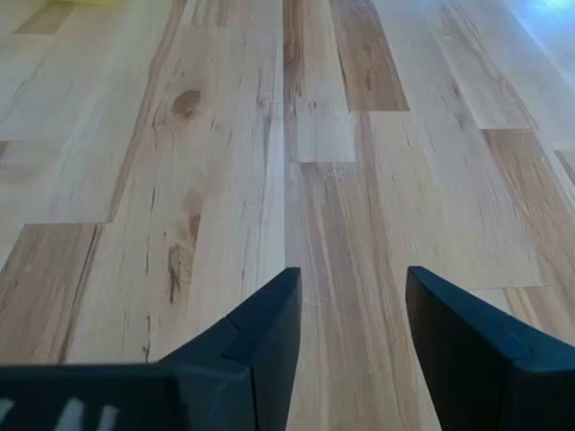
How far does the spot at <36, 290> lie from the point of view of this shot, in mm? 178
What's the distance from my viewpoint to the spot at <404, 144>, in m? 0.240
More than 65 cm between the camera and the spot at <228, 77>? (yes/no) No.
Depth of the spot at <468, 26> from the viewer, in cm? 34.0
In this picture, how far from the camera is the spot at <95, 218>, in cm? 20.3
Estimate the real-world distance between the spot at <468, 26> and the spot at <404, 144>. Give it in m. 0.186
